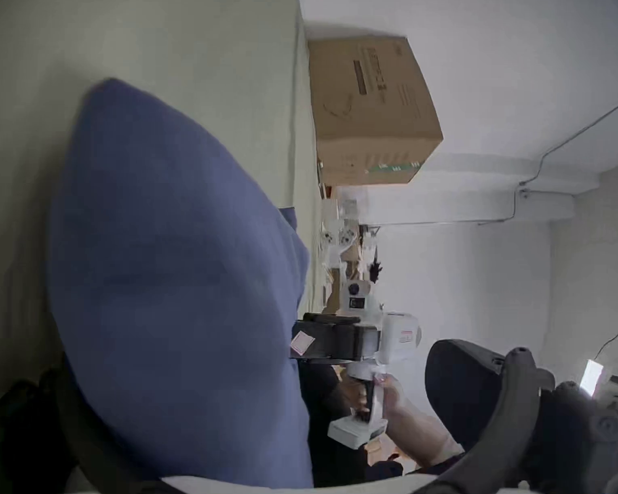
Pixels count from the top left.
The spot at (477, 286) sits 282.4cm from the camera.
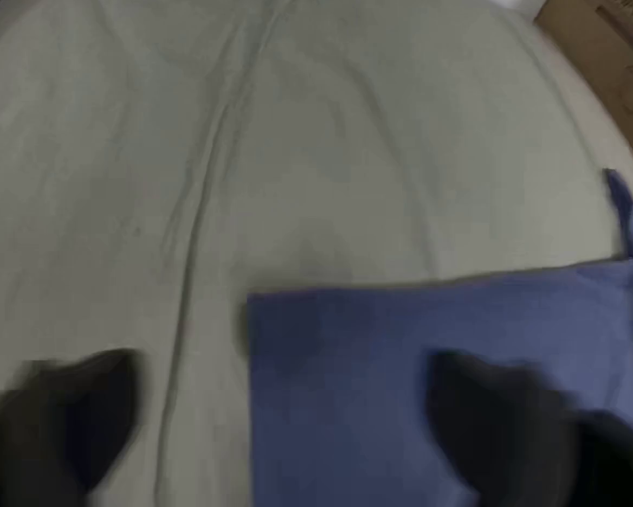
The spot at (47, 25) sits 20.6cm from the camera.
